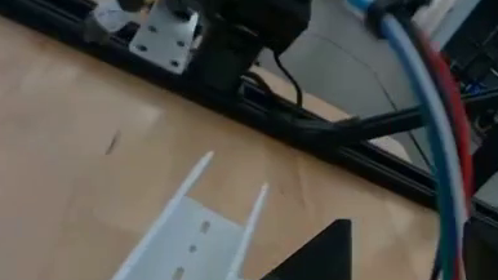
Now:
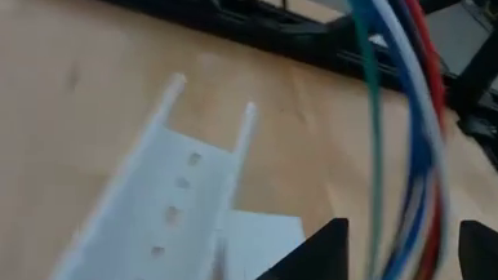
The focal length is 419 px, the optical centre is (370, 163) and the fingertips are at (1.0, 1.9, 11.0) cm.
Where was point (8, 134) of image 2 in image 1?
[51, 187]
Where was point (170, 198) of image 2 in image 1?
[184, 260]
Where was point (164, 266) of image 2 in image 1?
out of view
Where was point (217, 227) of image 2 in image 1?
out of view
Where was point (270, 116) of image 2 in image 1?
[276, 198]
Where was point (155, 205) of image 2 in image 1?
[168, 264]
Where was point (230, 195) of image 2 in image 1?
[238, 264]
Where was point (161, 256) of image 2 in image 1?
out of view
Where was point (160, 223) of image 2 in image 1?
out of view
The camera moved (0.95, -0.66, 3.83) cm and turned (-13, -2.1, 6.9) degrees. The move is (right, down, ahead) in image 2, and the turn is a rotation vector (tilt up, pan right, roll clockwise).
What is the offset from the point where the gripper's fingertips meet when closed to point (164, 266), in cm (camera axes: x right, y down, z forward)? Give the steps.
In image 1: out of view, so can't triangulate
Estimated depth ~ 20.7 cm
Right of the camera = (x - centre x) * depth / focal length = (164 - 370) * 20.7 / 419 = -10.2 cm
Down from the camera = (y - centre y) * depth / focal length = (266 - 163) * 20.7 / 419 = 5.1 cm
Offset = (right, down, depth) - fingertips = (-10.2, 5.1, 20.7) - (1.0, 1.9, 11.0) = (-11.2, 3.2, 9.7) cm
Between the fingers? no
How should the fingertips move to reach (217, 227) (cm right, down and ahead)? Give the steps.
In image 1: out of view, so can't triangulate
Estimated depth ~ 23.8 cm
Right of the camera = (x - centre x) * depth / focal length = (217 - 370) * 23.8 / 419 = -8.7 cm
Down from the camera = (y - centre y) * depth / focal length = (227 - 163) * 23.8 / 419 = 3.6 cm
Offset = (right, down, depth) - fingertips = (-8.7, 3.6, 23.8) - (1.0, 1.9, 11.0) = (-9.7, 1.7, 12.8) cm
Between the fingers? no
